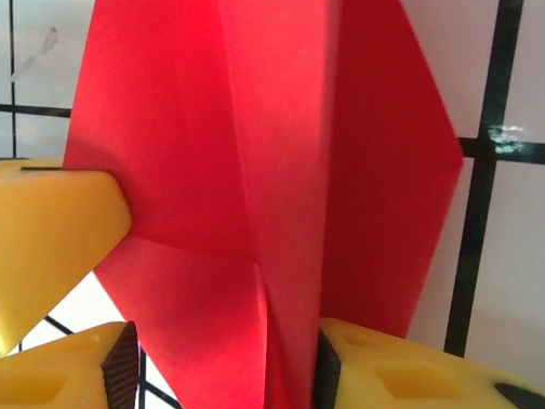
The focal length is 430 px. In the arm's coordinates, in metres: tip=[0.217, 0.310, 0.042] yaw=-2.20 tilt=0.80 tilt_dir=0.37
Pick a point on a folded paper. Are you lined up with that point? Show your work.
Folded paper: at (222, 136)
Where the gripper would land, going straight down: (237, 332)
Gap right in the image ≈ 0.000 m
Gap up in the image ≈ 0.044 m
Image right, in the arm's axes = (cos(yaw), sin(yaw)) = (cos(-2.20), sin(-2.20)) = (-0.589, -0.808)
Image up, in the arm's axes = (-sin(yaw), cos(yaw)) = (0.808, -0.589)
Move = gap right · image right + gap up · image up = 0.000 · (-0.589, -0.808) + 0.044 · (0.808, -0.589) = (0.036, -0.026) m
Target = tip + move = (0.217, 0.310) + (0.036, -0.026) = (0.253, 0.284) m
Distance to move = √(0.036² + (-0.026)²) = 0.044 m
Lined up (within 0.02 m)? 0.044 ≥ 0.02, so no
